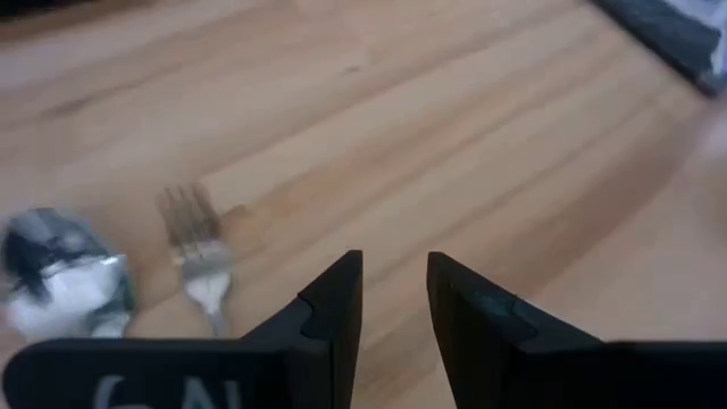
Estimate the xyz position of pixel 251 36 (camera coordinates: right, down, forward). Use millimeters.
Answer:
(-69, -104, 221)

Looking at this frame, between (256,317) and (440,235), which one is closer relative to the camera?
(256,317)

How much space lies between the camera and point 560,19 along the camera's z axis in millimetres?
279

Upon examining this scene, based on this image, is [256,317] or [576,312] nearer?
[256,317]

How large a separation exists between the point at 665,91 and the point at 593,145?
0.09 m

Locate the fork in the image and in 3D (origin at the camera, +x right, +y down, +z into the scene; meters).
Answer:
(195, 243), at (-0.081, 0.017, 0.174)

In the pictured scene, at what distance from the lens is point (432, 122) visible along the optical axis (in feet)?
0.73

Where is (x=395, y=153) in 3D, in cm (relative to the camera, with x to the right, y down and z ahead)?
(1.7, -3.1, 21.1)

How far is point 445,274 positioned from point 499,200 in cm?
13.9

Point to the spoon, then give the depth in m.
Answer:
[63, 278], 0.145 m

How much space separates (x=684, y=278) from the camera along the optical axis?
8.52 inches

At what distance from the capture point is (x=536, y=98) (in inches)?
9.70

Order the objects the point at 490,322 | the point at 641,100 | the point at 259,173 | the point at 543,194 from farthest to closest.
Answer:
the point at 641,100 → the point at 543,194 → the point at 259,173 → the point at 490,322

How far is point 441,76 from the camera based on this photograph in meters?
0.24

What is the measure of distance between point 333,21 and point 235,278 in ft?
0.57

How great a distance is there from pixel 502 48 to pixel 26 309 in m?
0.30

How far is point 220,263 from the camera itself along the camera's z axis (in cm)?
17.3

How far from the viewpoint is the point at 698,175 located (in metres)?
0.25

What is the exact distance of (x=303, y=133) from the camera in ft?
0.67
